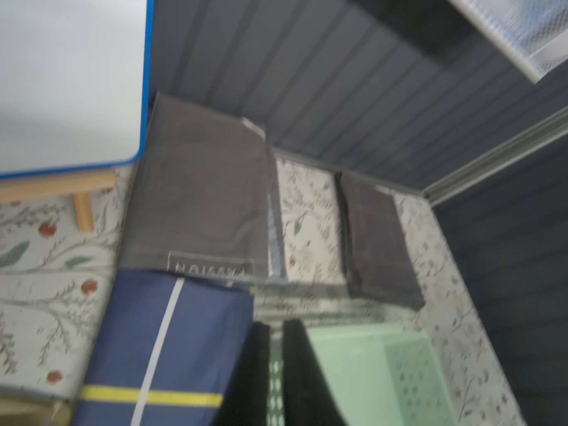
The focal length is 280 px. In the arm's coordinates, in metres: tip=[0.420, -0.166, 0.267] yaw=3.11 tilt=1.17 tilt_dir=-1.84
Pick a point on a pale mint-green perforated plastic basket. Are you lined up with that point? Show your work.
Pale mint-green perforated plastic basket: at (379, 364)
Where the gripper would land if lowered straight down: (145, 375)
Offset right in the picture ~ 0.344 m
Offset up in the picture ~ 0.023 m
Picture right, in the arm's axes = (cos(yaw), sin(yaw)) = (cos(3.11), sin(3.11)) = (-1.000, 0.032)
Picture up, in the arm's axes = (-sin(yaw), cos(yaw)) = (-0.032, -1.000)
Move = offset right * picture right + offset up * picture up = 0.344 * (-1.000, 0.032) + 0.023 * (-0.032, -1.000) = (-0.345, -0.012) m
Goal = tip + move = (0.420, -0.166) + (-0.345, -0.012) = (0.075, -0.178) m
Distance to move = sqrt((-0.345)**2 + (-0.012)**2) = 0.345 m
Lined up (within 0.02 m)? 0.345 >= 0.02, so no
